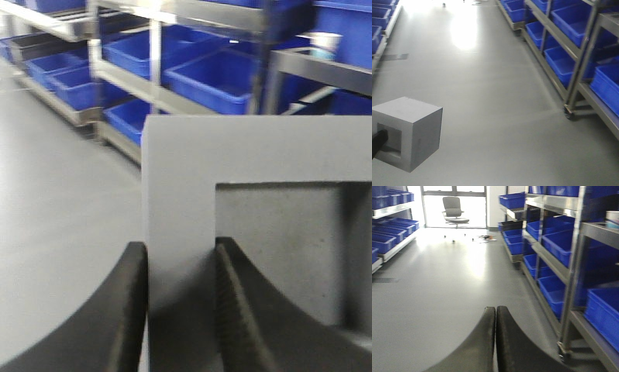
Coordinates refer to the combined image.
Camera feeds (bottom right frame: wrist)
depth of point (555, 354) Answer: about 4.3 ft
What is the Euclidean distance between point (511, 286) and point (555, 354)? Answer: about 3.3 ft
Find the depth of point (553, 193). Answer: about 4.7 ft
How much farther than point (385, 365) is point (511, 286) from the camera? Answer: about 3.1 ft
How far into the scene is point (547, 343), counting from the camera? Answer: about 4.6 ft
Point (482, 291) vs point (617, 356): is the first one nearer the camera? Answer: no
